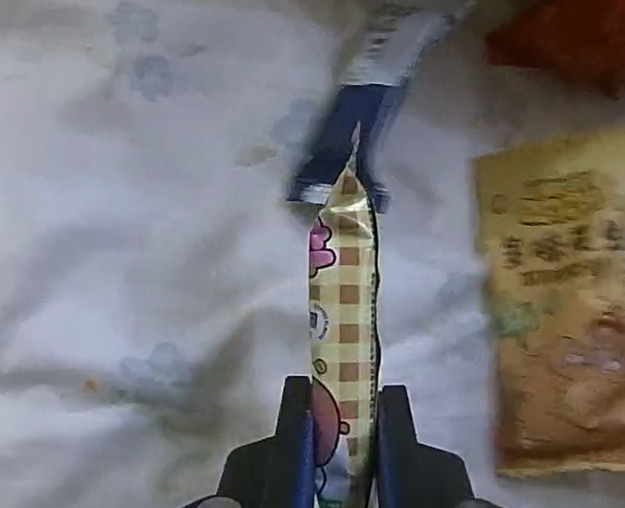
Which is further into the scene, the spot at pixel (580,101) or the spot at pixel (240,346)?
The spot at pixel (580,101).

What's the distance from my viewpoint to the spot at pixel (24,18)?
About 15.4 cm.

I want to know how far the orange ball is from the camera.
Can't see any orange ball.

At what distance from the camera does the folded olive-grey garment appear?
Not in this picture.

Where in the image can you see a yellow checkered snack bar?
(344,298)

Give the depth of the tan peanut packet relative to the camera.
About 16.6 cm.

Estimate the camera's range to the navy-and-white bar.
About 16.8 cm.

